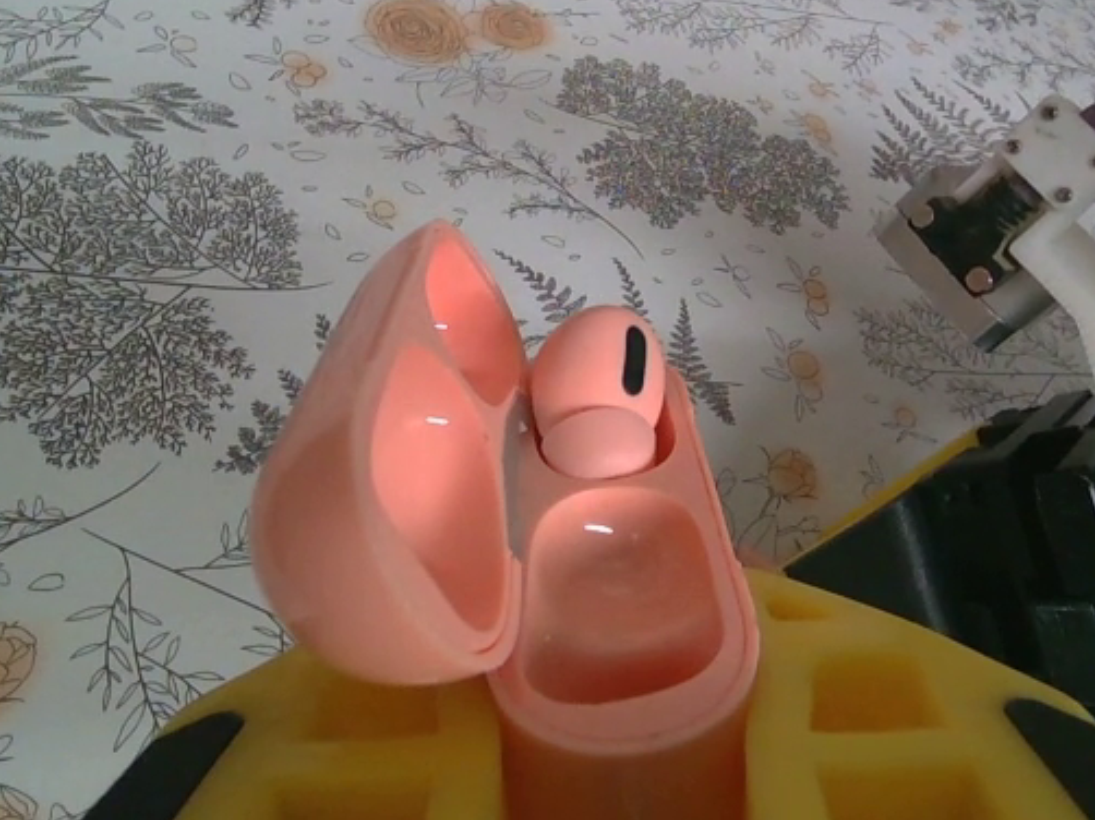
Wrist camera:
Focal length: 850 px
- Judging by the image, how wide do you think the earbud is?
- approx. 0.013 m
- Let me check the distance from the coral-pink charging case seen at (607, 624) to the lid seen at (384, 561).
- approx. 0.023 m
